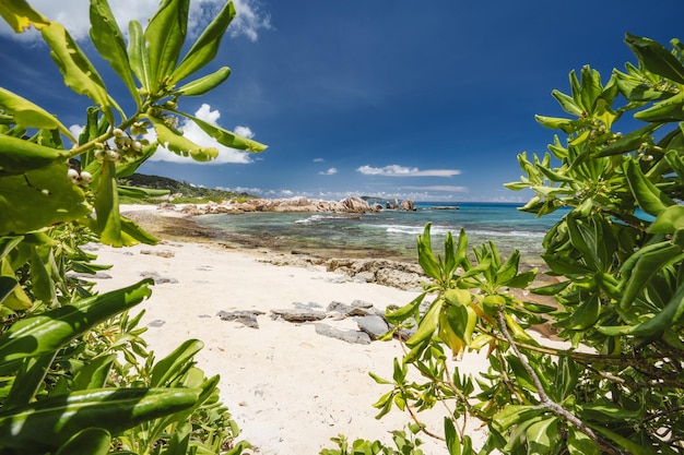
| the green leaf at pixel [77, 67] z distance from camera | 45.4 cm. |
